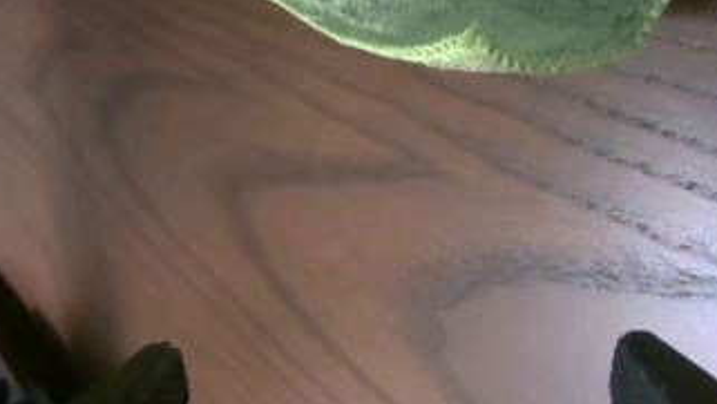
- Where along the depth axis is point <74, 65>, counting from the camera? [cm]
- 35.4 centimeters.
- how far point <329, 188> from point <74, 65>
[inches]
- 7.9 inches.
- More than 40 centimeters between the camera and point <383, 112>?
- No.
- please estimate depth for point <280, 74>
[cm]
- 22.3 centimeters.
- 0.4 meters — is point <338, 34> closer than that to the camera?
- Yes.
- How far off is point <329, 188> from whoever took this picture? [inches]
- 8.5 inches.
